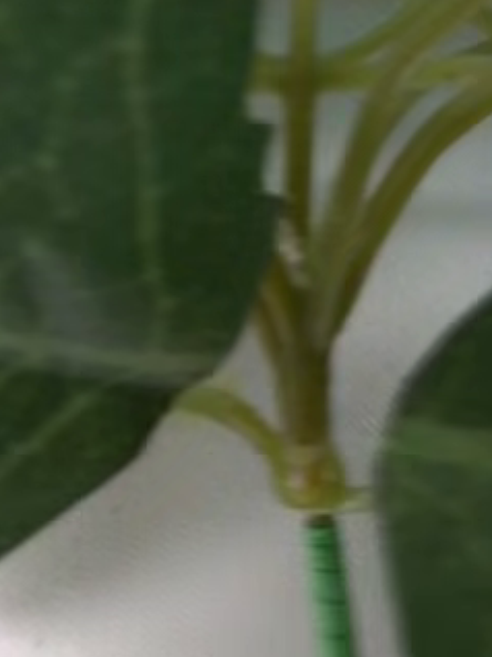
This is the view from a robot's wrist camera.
The front-to-back separation from the spot at (19, 492) back to the spot at (296, 122) is 0.036 metres.
